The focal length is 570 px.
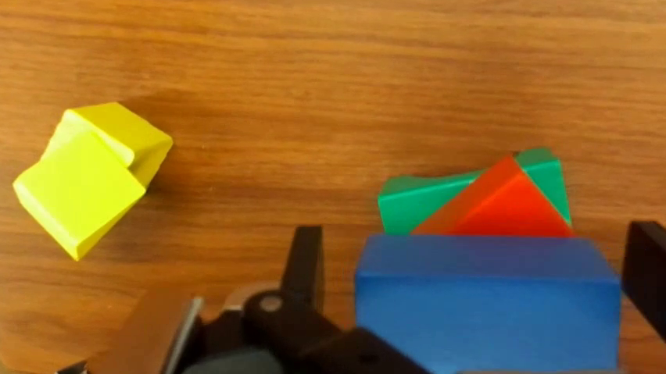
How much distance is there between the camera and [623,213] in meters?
0.203

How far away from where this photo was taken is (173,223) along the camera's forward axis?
0.243 metres

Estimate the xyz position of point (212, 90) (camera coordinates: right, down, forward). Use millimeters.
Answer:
(-46, -38, 226)

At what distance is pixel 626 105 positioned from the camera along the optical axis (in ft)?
0.640

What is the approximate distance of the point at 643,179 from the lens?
0.199m

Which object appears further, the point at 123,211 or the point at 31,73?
the point at 31,73

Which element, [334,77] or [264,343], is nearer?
[264,343]

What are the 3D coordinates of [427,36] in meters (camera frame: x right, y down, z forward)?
(0.034, -0.055, 0.205)

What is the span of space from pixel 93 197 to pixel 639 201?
19.3 cm

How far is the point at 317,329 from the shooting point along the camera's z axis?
10.5 centimetres

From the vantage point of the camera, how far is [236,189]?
234 millimetres

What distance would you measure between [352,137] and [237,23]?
2.39 inches

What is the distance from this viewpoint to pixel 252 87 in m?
0.223

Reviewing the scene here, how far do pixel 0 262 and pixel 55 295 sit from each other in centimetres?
2.8

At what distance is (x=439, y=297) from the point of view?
13.8 centimetres

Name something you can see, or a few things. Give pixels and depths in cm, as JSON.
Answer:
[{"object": "blue block", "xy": [486, 310], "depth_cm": 13.6}]

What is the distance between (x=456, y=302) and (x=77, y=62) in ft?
0.592
